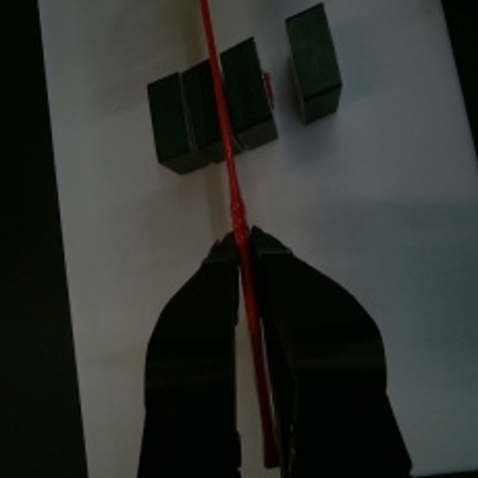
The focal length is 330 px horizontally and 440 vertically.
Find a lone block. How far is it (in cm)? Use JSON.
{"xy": [312, 61], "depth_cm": 17.5}
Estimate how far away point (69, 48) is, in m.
0.256
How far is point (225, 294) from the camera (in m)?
0.091
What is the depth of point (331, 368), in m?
0.072
